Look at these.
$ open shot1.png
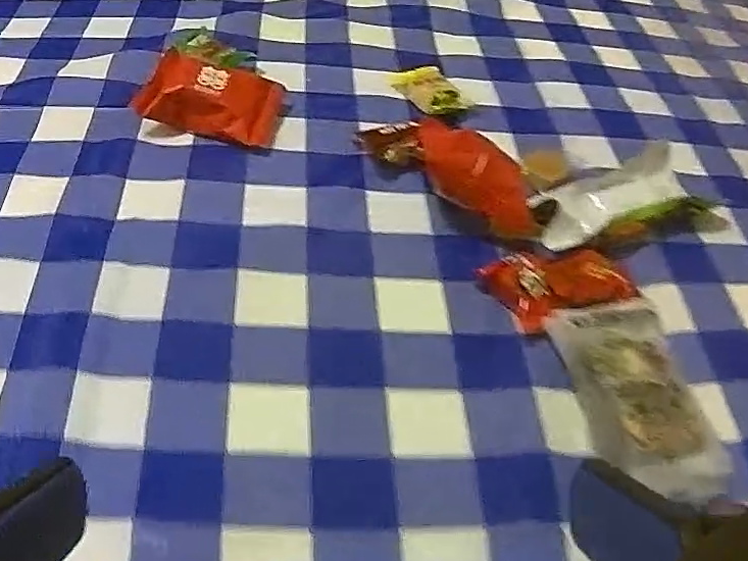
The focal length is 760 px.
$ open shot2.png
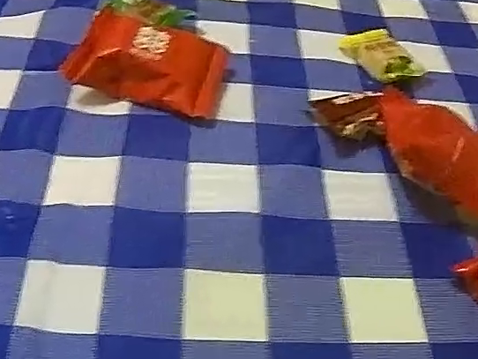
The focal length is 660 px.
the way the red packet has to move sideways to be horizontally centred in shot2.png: right.
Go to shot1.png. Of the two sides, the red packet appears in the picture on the left.
